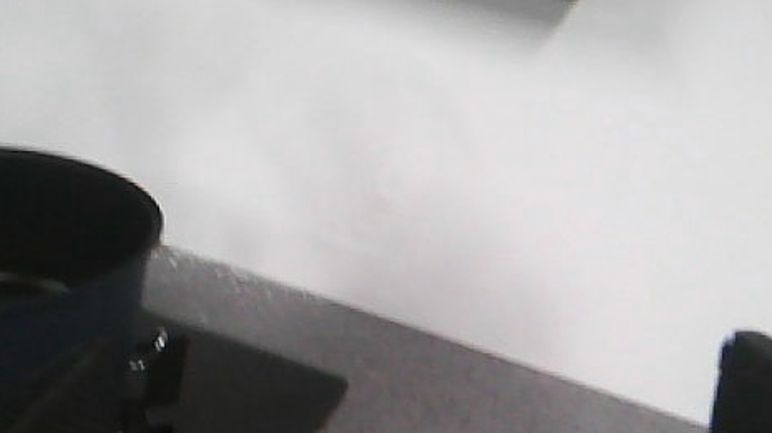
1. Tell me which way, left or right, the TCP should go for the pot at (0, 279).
left
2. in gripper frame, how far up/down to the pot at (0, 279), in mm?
144 down
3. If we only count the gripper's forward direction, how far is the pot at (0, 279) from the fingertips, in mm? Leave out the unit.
315
